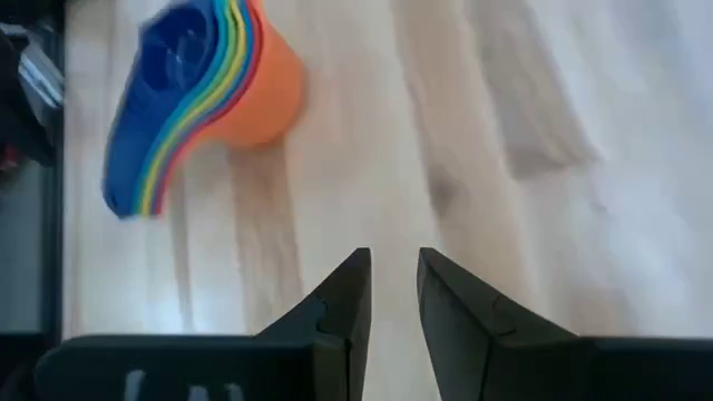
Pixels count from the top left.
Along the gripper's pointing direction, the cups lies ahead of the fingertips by 10.2 centimetres.
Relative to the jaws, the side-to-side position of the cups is 9.6 centimetres left.
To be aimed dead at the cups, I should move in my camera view up.
